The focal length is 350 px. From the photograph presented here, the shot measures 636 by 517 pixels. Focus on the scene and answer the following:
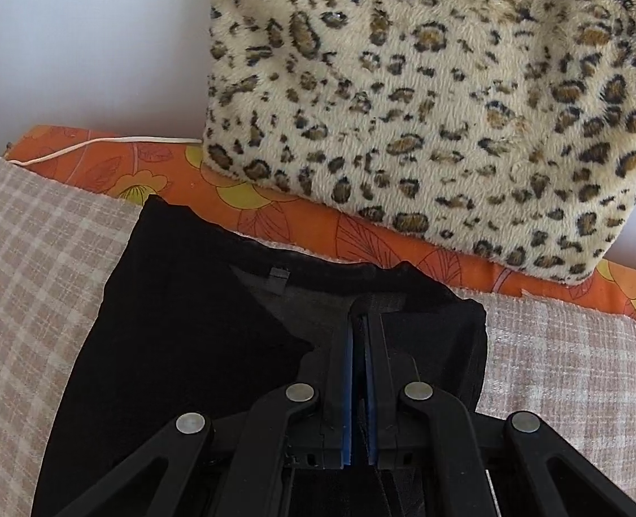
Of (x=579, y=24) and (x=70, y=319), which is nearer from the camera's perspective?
(x=579, y=24)

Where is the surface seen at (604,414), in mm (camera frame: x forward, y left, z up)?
(184, -217, -128)

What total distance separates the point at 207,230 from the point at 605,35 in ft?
1.018

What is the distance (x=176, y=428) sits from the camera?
6.7 cm

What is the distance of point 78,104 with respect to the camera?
1.320 feet

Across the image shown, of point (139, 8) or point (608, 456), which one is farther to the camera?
point (139, 8)

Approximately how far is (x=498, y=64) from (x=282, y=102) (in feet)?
0.509

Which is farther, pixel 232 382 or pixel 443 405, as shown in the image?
pixel 232 382

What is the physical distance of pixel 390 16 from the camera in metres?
0.179

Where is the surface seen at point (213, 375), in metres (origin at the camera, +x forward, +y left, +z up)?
(0.194, 0.063, -0.070)

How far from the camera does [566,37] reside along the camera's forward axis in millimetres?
140

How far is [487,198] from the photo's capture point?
0.748 ft

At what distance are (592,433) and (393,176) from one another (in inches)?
9.96

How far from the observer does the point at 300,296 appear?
0.233 m

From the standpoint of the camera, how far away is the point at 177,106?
1.168 ft

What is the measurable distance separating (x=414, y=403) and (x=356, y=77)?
8.08 inches

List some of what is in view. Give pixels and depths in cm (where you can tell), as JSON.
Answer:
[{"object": "leopard-print cushion", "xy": [462, 76], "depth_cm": 18.8}, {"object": "blanket", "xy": [11, 302]}, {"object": "neckline", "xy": [259, 291], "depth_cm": 23.3}, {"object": "orange floral sheet", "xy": [327, 229], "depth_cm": 27.2}]

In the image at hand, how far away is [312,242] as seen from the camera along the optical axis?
265 mm
